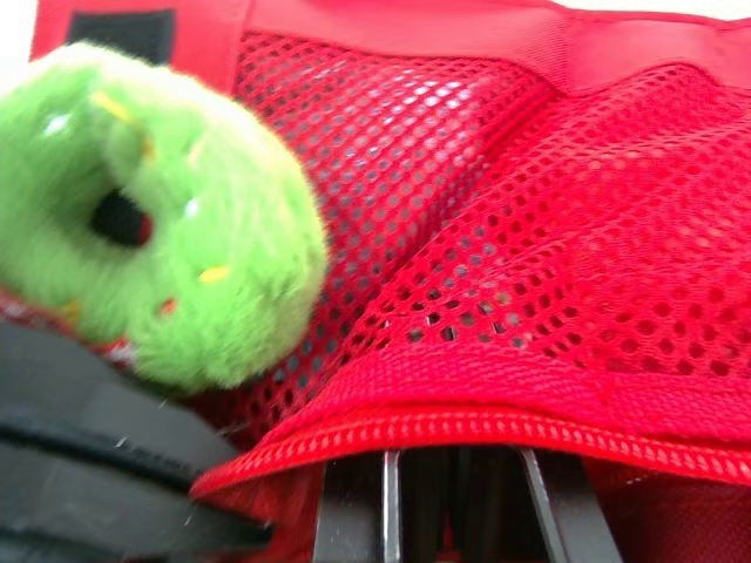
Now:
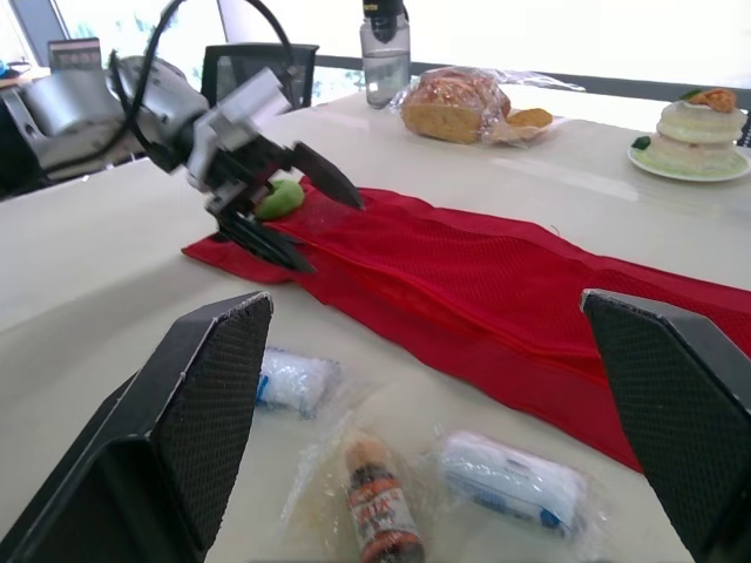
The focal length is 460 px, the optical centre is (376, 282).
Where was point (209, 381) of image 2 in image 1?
on the gripper
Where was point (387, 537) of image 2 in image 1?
out of view
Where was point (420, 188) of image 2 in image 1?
out of view
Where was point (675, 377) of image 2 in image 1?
on the gripper
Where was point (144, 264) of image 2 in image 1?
out of view
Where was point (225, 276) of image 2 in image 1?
out of view
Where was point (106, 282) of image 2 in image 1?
out of view
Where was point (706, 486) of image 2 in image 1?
on the gripper
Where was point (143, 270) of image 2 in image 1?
out of view
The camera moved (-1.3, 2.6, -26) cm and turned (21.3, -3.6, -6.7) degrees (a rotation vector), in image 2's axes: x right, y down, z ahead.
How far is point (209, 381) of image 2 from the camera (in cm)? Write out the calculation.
Same point in image 1: it moves with the camera, so can't triangulate
Estimated depth ≈ 7.0 cm
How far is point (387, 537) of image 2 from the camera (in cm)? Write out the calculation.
Same point in image 1: out of view, so can't triangulate
Estimated depth ≈ 19.5 cm
